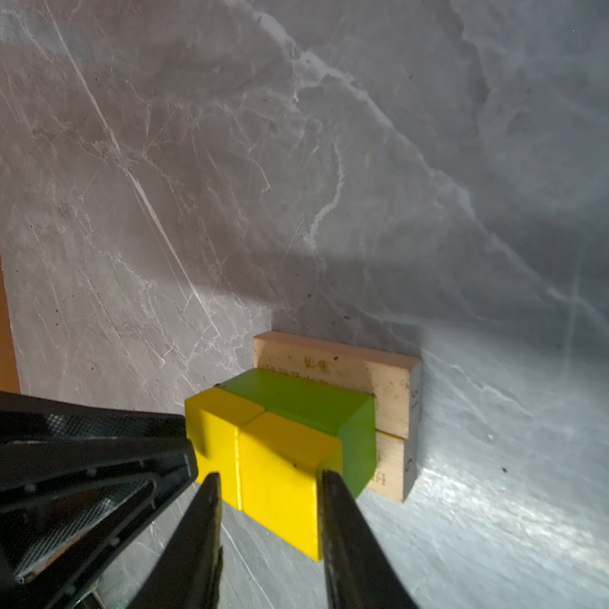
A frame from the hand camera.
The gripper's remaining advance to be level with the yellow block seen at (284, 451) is 0.4 in.
